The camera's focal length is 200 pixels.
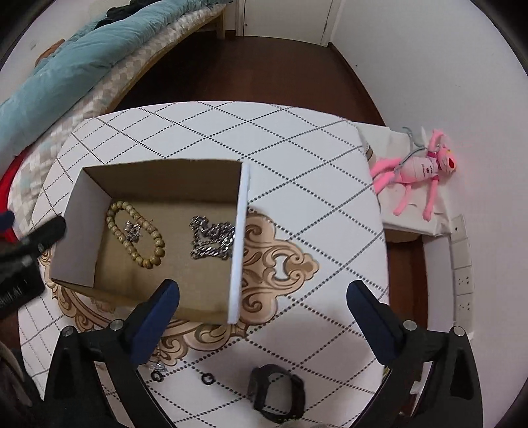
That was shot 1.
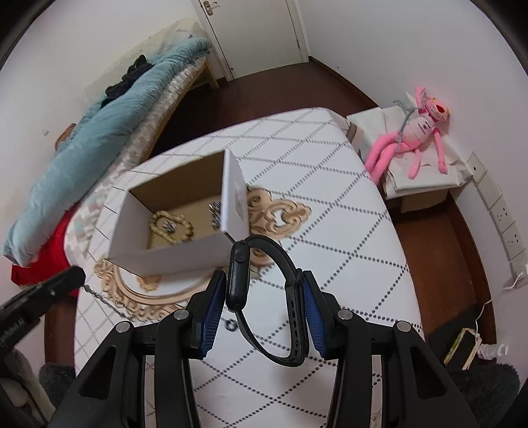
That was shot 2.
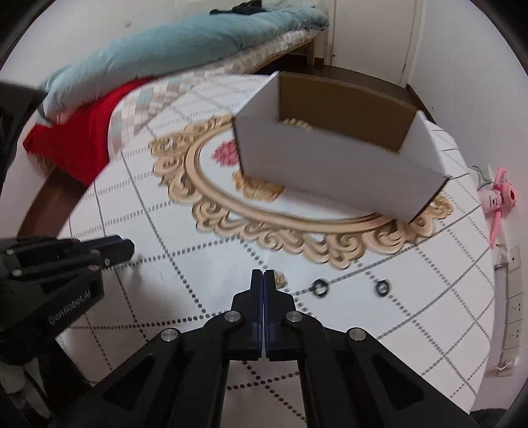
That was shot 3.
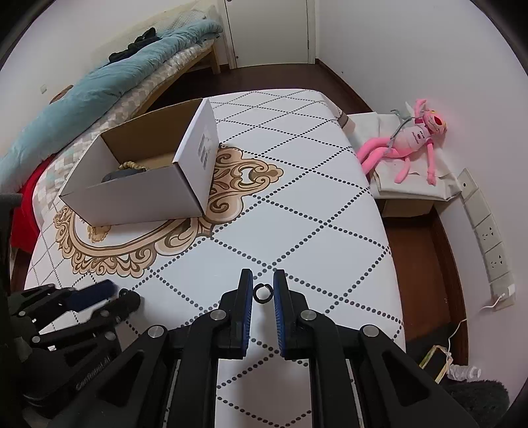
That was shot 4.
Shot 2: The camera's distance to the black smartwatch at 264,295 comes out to 203 millimeters.
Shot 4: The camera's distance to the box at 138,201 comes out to 163 millimeters.
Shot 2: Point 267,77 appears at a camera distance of 1602 millimeters.
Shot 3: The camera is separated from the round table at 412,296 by 128 millimeters.
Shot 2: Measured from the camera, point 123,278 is 265 millimeters away.
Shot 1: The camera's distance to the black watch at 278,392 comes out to 149 millimeters.
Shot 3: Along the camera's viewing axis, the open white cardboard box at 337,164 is 142 millimeters out.
